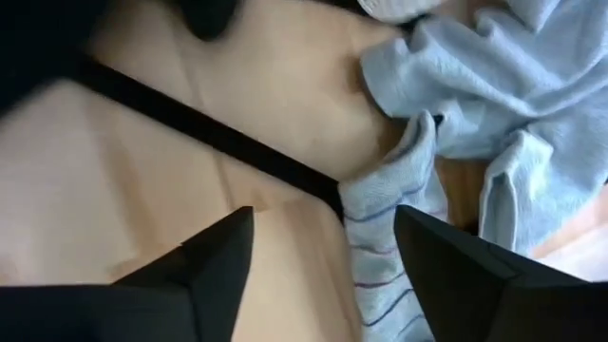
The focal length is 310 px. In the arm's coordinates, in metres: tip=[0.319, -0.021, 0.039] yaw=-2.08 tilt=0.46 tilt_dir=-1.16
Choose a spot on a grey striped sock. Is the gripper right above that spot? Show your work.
Grey striped sock: pixel (381, 237)
Spot straight below the gripper: (294, 207)
Offset right in the picture: about 0.043 m
Offset up in the picture: about -0.015 m
Picture right, in the arm's axes = (cos(yaw), sin(yaw)) = (cos(-2.08), sin(-2.08)) = (-0.487, -0.873)
Picture up, in the arm's axes = (-sin(yaw), cos(yaw)) = (0.873, -0.487)
Move = offset right * picture right + offset up * picture up = 0.043 * (-0.487, -0.873) + (-0.015) * (0.873, -0.487) = (-0.034, -0.030) m
Target = tip + move = (0.319, -0.021) + (-0.034, -0.030) = (0.285, -0.051) m
Distance to move = sqrt((-0.034)^2 + (-0.030)^2) = 0.045 m
Lined up (within 0.02 m)? 0.045 >= 0.02, so no
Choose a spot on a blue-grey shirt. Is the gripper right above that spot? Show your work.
Blue-grey shirt: pixel (514, 104)
Spot straight below the gripper: (294, 207)
Offset right in the picture: about 0.122 m
Offset up in the picture: about 0.057 m
Picture right, in the arm's axes = (cos(yaw), sin(yaw)) = (cos(-2.08), sin(-2.08)) = (-0.487, -0.873)
Picture up, in the arm's axes = (-sin(yaw), cos(yaw)) = (0.873, -0.487)
Move = offset right * picture right + offset up * picture up = 0.122 * (-0.487, -0.873) + 0.057 * (0.873, -0.487) = (-0.010, -0.134) m
Target = tip + move = (0.319, -0.021) + (-0.010, -0.134) = (0.309, -0.155) m
Distance to move = sqrt((-0.010)^2 + (-0.134)^2) = 0.134 m
Lined up (within 0.02 m)? 0.134 >= 0.02, so no
